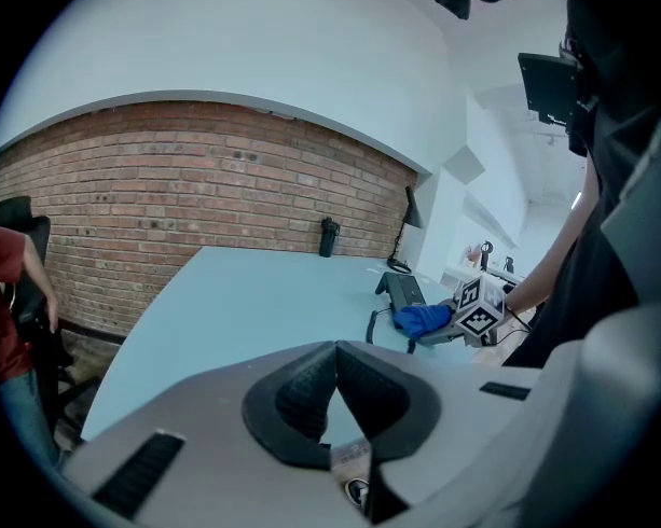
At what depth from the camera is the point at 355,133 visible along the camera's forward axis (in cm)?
63.9

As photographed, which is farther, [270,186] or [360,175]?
[360,175]

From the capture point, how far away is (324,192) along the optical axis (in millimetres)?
815

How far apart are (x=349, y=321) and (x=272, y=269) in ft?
1.168

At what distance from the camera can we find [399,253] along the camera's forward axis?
1202mm

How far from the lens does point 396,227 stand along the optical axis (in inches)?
43.75

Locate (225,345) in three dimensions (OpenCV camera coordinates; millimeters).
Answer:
(-190, 149, 252)

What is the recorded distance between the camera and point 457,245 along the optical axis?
4.864 feet

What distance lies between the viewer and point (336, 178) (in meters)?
0.812

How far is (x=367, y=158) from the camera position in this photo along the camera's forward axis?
0.833 metres

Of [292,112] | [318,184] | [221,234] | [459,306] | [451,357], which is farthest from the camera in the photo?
[318,184]

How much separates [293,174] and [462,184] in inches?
48.42

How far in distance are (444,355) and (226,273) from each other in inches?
26.57

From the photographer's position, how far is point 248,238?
2.444ft

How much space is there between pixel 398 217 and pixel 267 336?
110.4 centimetres

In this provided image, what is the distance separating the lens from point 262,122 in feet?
1.859

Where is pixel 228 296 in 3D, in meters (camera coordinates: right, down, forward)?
(-0.268, 0.087, 0.384)

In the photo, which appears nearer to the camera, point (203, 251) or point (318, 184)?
point (203, 251)

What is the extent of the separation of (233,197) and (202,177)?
0.173 metres

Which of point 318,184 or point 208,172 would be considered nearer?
point 208,172

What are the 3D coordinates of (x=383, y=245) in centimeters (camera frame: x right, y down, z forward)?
(37.5, -13.4, 111.7)

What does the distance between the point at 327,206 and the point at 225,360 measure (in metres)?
0.803

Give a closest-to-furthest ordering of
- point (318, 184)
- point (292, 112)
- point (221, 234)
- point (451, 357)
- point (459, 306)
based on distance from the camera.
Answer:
point (459, 306) < point (451, 357) < point (292, 112) < point (221, 234) < point (318, 184)
